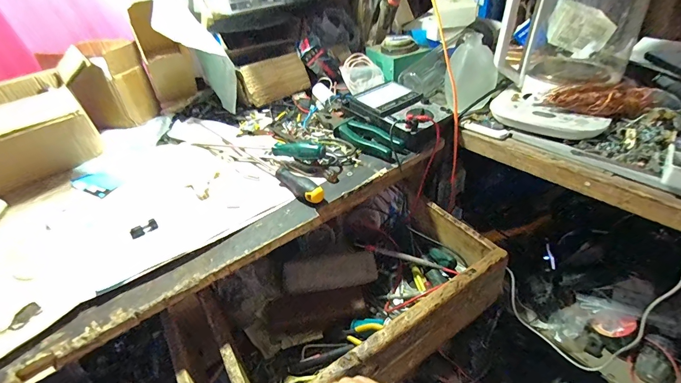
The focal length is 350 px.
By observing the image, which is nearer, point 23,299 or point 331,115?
point 23,299

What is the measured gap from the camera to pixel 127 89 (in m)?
0.705

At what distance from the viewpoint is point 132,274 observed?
43.5 centimetres

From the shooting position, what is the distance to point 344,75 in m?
0.743

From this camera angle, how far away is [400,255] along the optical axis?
58.1cm

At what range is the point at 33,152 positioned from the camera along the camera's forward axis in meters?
0.617

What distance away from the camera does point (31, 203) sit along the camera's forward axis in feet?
1.903

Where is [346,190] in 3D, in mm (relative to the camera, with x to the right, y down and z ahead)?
(10, -2, 536)

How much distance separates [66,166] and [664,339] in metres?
1.117

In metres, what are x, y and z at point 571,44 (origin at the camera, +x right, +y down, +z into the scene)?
(0.441, -0.282, 0.666)

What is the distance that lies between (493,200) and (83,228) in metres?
0.868

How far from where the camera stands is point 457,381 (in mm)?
999

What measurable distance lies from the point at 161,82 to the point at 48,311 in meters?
0.456

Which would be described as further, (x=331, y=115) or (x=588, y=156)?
(x=331, y=115)

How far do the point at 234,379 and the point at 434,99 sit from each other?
1.994 feet

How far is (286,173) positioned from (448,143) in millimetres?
296

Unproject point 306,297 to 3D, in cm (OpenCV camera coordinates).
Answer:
(-5.4, 17.0, 55.6)

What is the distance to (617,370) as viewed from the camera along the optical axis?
0.629m

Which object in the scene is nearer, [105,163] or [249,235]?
[249,235]

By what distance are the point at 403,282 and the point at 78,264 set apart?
1.546ft

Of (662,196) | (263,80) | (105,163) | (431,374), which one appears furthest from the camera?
(431,374)

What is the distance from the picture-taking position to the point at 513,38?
758 millimetres

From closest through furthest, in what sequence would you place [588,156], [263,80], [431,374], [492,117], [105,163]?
[588,156]
[492,117]
[105,163]
[263,80]
[431,374]
